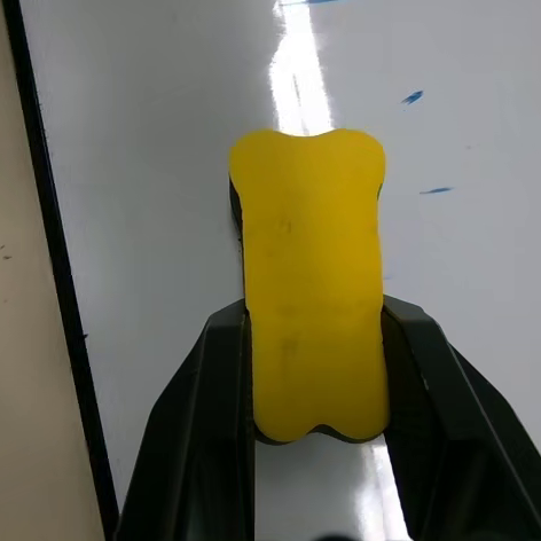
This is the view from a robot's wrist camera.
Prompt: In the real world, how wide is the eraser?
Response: 27 millimetres

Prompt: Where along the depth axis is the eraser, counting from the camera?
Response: 89 millimetres

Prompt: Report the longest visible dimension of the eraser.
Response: 61 millimetres

